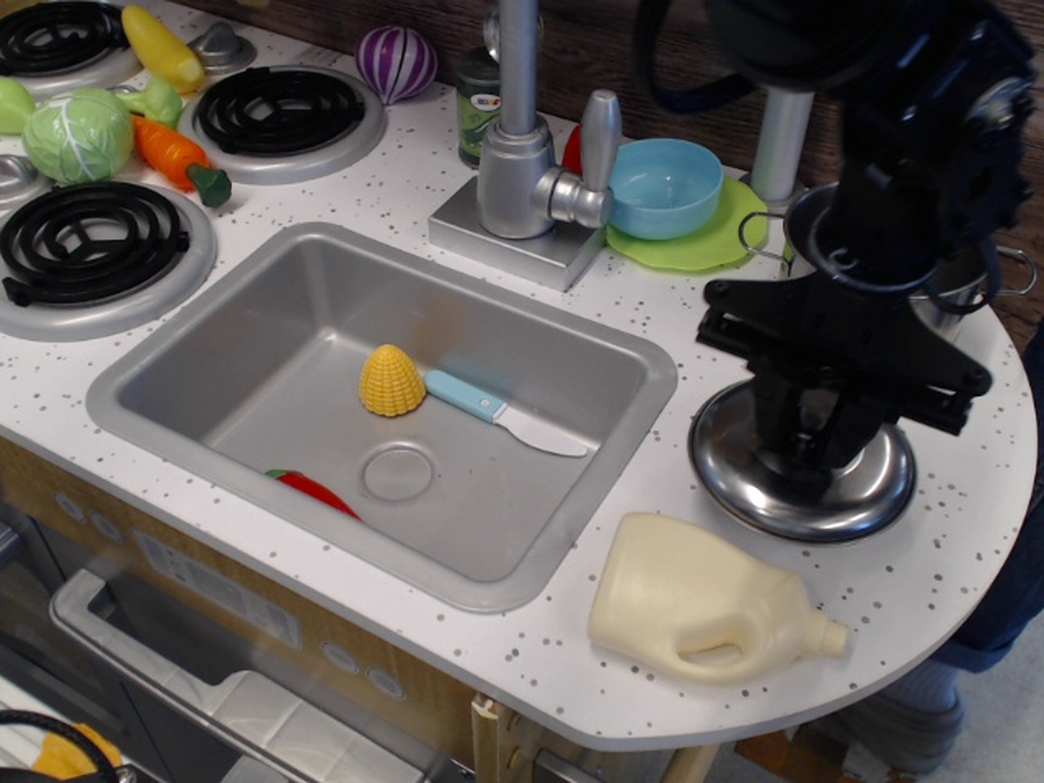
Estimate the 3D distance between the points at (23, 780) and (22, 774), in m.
0.002
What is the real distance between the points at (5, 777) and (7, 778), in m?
0.001
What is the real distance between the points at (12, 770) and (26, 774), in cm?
0.4
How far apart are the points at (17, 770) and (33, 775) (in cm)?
0.5
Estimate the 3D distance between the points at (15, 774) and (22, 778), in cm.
0.3
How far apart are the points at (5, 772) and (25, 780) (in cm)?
0.6
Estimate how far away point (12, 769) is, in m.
0.27
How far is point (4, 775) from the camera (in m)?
0.27
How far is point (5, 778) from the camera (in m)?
0.27
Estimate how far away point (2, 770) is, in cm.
26.6
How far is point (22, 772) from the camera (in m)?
0.27
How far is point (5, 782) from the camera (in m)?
0.26
